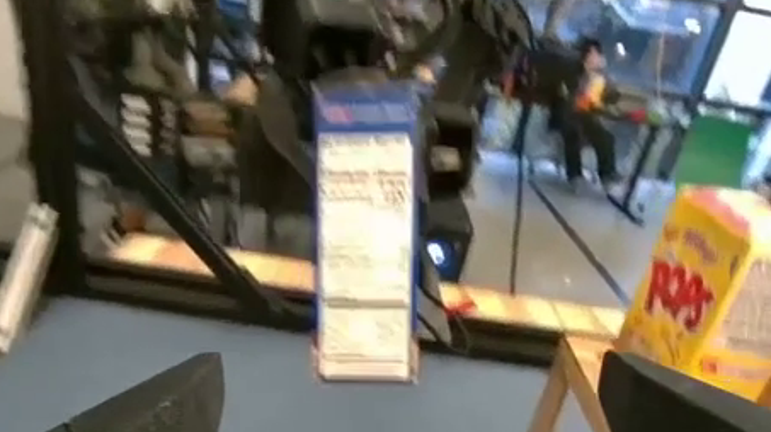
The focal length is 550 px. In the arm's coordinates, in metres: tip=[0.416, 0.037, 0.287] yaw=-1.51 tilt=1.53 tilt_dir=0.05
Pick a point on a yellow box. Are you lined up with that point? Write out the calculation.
Yellow box: at (744, 264)
Going straight down, the gripper lands: below the image
Gap right in the image ~ 0.156 m
Gap up in the image ~ 0.131 m
Image right, in the arm's axes = (cos(yaw), sin(yaw)) = (cos(-1.51), sin(-1.51)) = (0.061, -0.998)
Image up, in the arm's axes = (-sin(yaw), cos(yaw)) = (0.998, 0.061)
Move = gap right * image right + gap up * image up = 0.156 * (0.061, -0.998) + 0.131 * (0.998, 0.061) = (0.140, -0.148) m
Goal = tip + move = (0.416, 0.037) + (0.140, -0.148) = (0.556, -0.111) m
Distance to move = sqrt(0.140**2 + (-0.148)**2) = 0.204 m
Lined up (within 0.02 m)? 0.204 >= 0.02, so no
